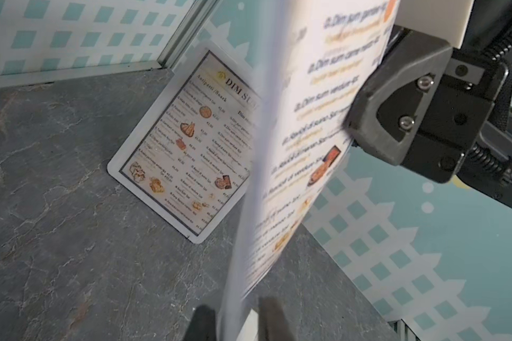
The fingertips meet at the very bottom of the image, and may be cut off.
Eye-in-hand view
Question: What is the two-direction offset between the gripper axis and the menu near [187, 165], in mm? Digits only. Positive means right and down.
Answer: [-60, 175]

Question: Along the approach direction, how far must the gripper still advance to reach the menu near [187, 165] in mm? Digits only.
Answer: 342

